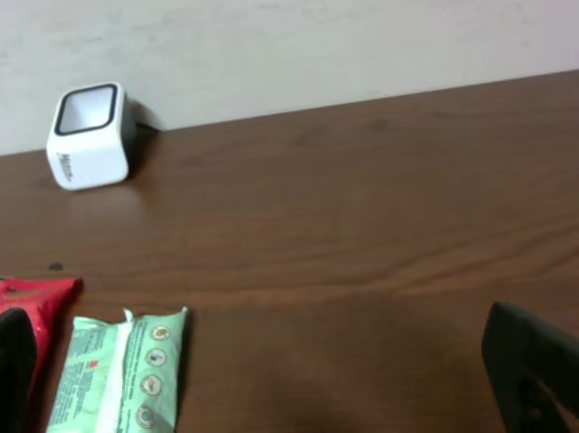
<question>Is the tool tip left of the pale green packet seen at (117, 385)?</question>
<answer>no</answer>
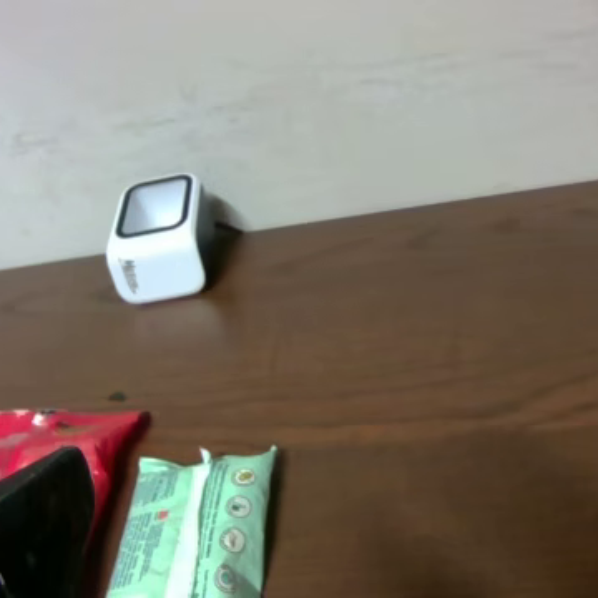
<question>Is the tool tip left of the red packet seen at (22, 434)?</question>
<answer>no</answer>
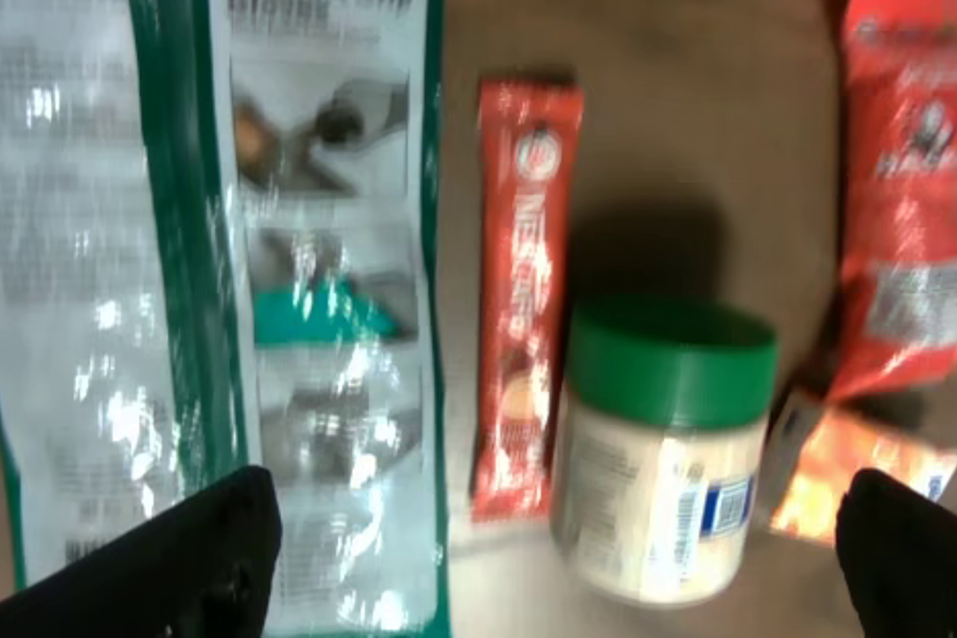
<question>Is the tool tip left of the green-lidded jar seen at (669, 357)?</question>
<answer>yes</answer>
